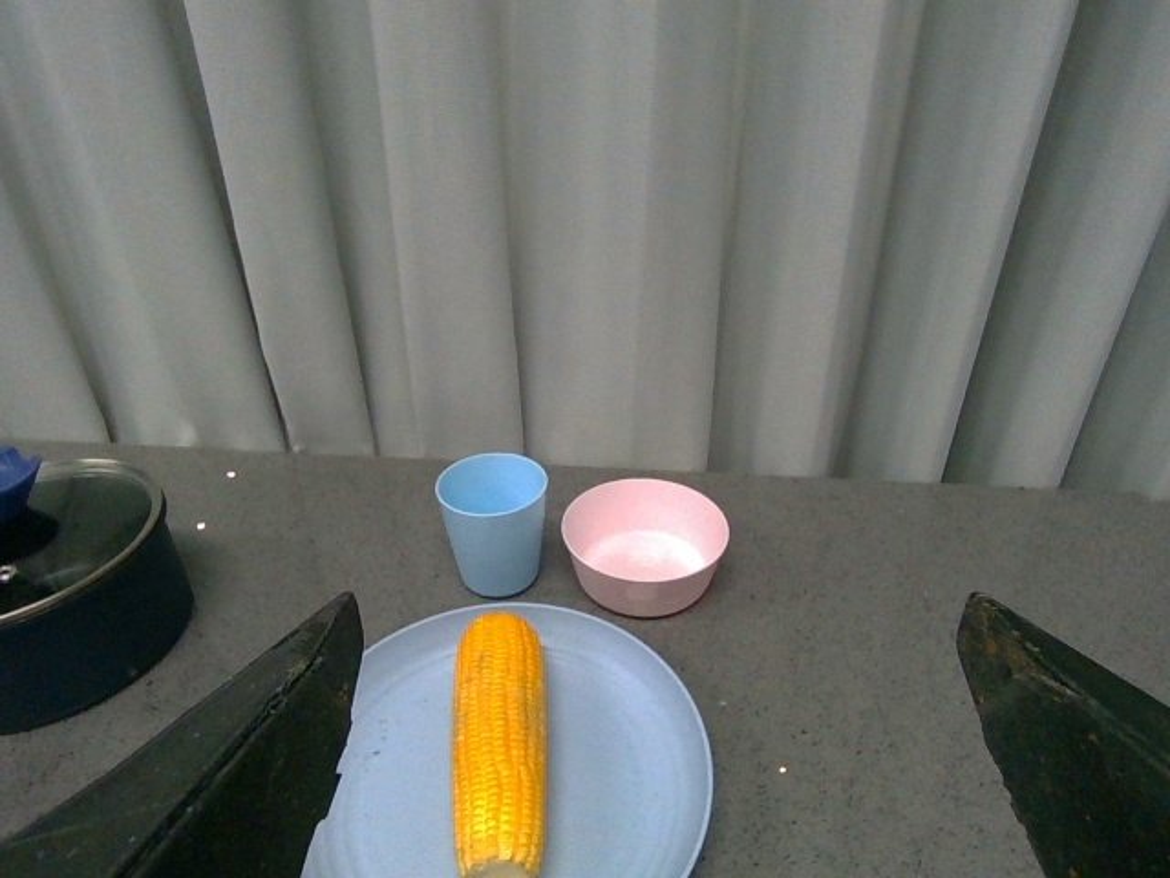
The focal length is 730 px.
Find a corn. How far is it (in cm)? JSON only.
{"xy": [498, 738], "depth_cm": 36.8}
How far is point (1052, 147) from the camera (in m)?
0.537
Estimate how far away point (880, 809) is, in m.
0.384
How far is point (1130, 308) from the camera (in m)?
0.585
